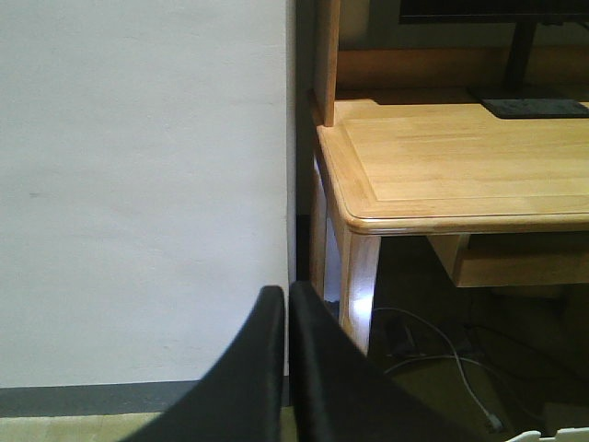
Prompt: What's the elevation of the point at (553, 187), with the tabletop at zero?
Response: Its height is 0.0 cm.

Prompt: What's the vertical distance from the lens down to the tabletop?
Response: The camera is at 28.9 cm.

